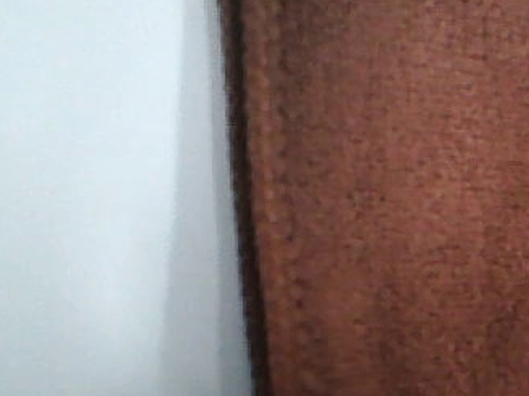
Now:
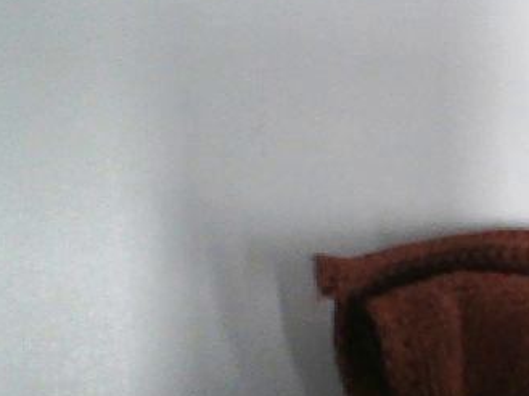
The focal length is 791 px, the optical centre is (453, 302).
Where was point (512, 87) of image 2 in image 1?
out of view
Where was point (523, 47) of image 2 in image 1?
out of view
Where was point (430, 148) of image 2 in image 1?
out of view
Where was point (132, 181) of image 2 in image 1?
out of view
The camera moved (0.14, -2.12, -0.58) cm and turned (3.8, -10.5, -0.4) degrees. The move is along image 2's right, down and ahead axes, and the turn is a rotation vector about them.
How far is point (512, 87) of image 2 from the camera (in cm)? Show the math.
Same point in image 1: out of view, so can't triangulate
Depth ≈ 12.8 cm
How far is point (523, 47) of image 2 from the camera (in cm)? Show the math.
Same point in image 1: out of view, so can't triangulate
Depth ≈ 12.8 cm
